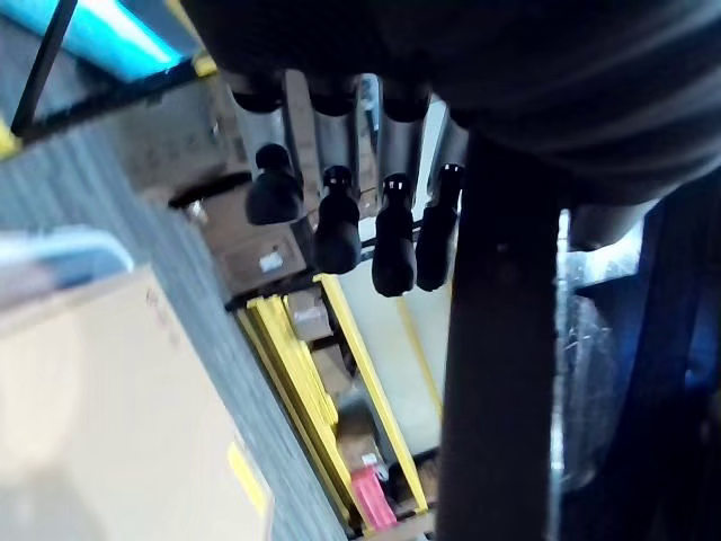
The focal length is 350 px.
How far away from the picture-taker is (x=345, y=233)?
10.9 centimetres

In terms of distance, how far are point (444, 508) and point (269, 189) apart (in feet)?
0.40

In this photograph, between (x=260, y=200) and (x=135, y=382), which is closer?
(x=260, y=200)

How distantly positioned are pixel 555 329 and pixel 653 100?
5.7 cm

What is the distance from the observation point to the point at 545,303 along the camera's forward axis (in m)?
0.10

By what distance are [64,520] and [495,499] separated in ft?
0.97

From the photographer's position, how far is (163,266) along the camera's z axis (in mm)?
1277

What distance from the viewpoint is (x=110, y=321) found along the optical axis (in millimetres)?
331

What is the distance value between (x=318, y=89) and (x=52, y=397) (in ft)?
0.93

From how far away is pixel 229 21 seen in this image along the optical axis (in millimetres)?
86

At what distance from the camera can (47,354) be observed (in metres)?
0.25

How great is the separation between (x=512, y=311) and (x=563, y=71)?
0.06 m

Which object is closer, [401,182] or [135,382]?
[401,182]

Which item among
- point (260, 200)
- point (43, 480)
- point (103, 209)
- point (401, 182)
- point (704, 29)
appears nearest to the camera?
point (704, 29)

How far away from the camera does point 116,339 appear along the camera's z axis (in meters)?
0.33

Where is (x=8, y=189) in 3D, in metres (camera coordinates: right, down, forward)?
(-0.801, -0.224, 0.775)

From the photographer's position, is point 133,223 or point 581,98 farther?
point 133,223

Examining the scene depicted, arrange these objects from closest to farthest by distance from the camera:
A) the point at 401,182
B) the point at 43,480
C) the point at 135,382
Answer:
the point at 401,182
the point at 43,480
the point at 135,382

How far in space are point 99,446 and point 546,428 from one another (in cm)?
32.2

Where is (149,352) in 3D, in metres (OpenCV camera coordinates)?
(-0.232, 0.066, 0.374)

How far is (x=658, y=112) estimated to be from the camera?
8.0 cm

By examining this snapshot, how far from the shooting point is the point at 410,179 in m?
0.11

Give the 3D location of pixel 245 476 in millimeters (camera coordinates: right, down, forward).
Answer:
(-168, 253, 481)
